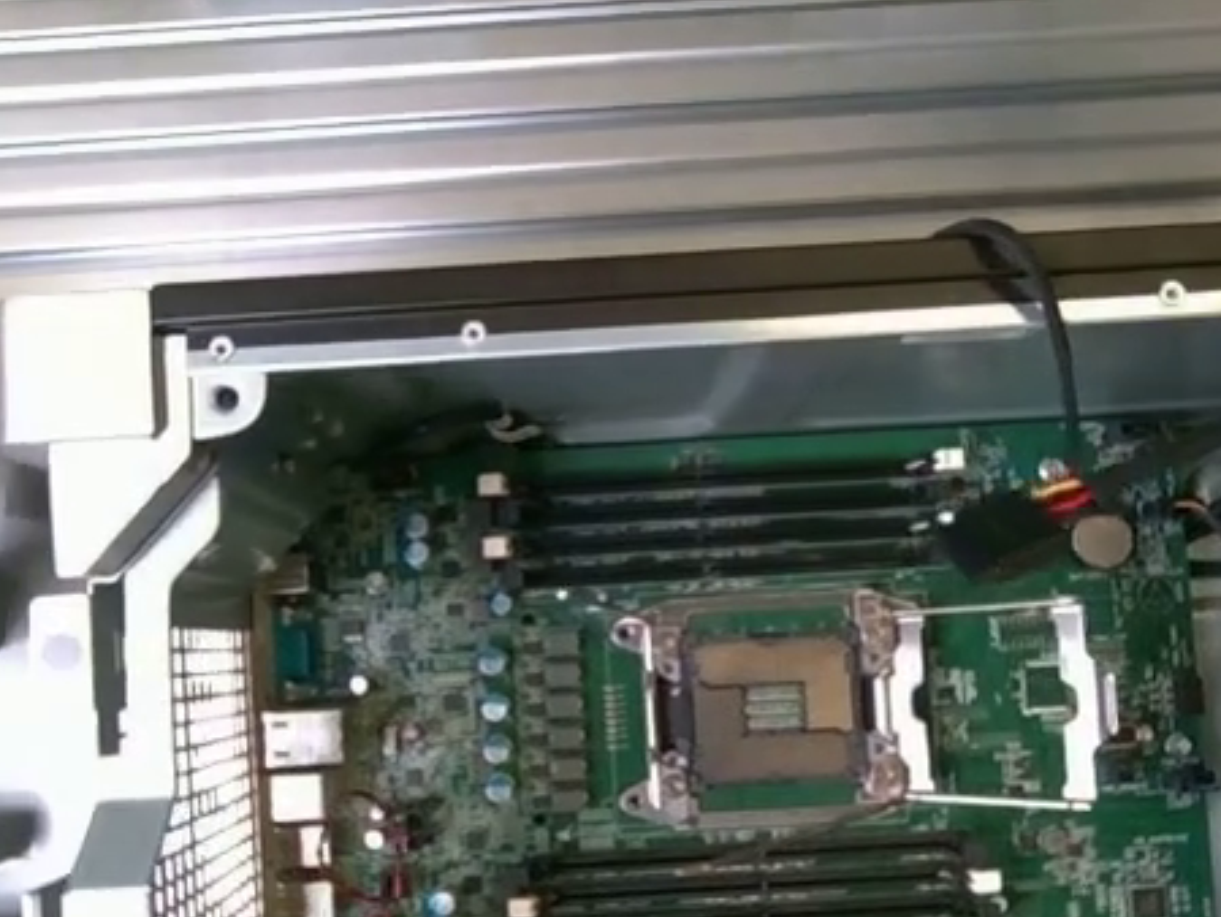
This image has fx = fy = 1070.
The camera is 0.374 meters above the table.
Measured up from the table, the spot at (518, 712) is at 0.015 meters.
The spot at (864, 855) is 0.017 meters above the table.
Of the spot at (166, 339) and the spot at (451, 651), the spot at (166, 339) is higher.
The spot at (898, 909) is 0.019 meters above the table.
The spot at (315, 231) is 0.000 meters above the table.
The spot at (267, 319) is 0.168 meters above the table.
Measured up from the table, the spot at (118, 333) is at 0.169 meters.
